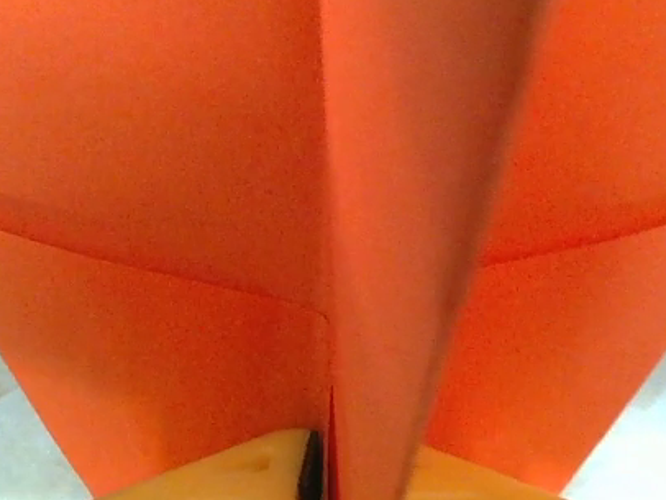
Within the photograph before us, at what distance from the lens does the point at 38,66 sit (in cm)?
7.2

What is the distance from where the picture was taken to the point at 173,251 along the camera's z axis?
8.0cm

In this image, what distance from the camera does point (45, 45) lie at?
0.233 ft

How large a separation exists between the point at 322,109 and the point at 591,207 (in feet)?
0.121

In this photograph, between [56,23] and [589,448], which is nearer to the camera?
[56,23]

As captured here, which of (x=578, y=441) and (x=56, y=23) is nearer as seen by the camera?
(x=56, y=23)

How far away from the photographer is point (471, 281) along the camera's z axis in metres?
0.085

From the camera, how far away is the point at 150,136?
0.075 m

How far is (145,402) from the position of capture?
3.39 inches

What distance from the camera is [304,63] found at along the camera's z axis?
0.244 ft

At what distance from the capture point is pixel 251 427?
0.292ft

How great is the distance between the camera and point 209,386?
8.6 cm

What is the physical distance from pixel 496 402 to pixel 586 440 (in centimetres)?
1.7

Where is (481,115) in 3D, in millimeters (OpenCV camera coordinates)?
(18, -16, 78)

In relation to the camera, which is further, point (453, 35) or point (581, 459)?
point (581, 459)

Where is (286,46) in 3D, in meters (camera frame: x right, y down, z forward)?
(-0.005, -0.024, 0.074)

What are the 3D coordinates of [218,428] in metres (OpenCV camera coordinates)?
(-0.015, 0.024, 0.088)

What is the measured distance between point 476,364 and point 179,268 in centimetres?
4.1

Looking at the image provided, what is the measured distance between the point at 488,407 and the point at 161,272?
0.047m

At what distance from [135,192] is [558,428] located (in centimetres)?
6.6
